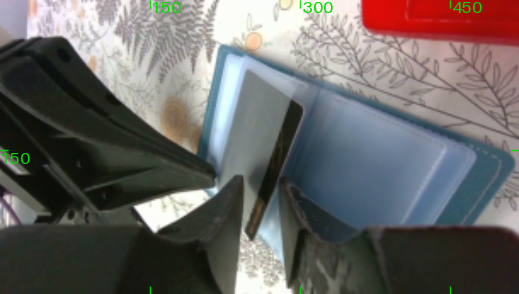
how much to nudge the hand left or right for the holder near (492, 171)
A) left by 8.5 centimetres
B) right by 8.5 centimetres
B)
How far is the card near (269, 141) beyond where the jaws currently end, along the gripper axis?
1.6 centimetres
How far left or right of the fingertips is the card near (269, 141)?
Right by 0.5 centimetres
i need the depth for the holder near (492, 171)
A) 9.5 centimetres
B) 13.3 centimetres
A)
